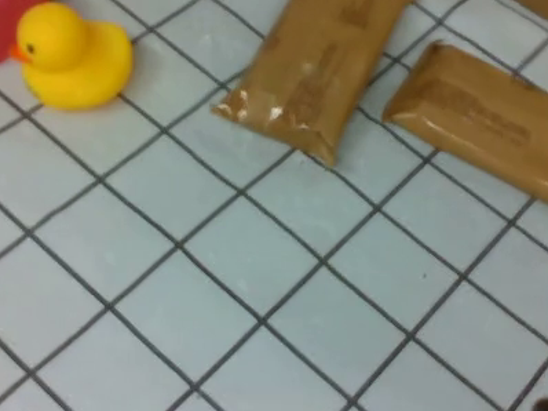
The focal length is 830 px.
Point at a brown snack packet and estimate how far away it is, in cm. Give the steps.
Position in the image: (300, 90)
Opposite edges: (271, 30), (368, 79)
Apparent size = sqrt((368 - 271)^2 + (79 - 30)^2) = 109 px
Physical size: about 5.3 cm
Distance = focal length * physical size / apparent size = 830 * 5.3 / 109 = 40.4 cm
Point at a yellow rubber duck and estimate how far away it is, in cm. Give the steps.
Position in the image: (76, 59)
Opposite edges: (16, 40), (127, 82)
Apparent size = sqrt((127 - 16)^2 + (82 - 40)^2) = 119 px
Physical size: about 5.1 cm
Distance = focal length * physical size / apparent size = 830 * 5.1 / 119 = 35.6 cm
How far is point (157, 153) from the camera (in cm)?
37.9
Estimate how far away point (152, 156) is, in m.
0.378
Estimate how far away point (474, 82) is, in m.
0.401
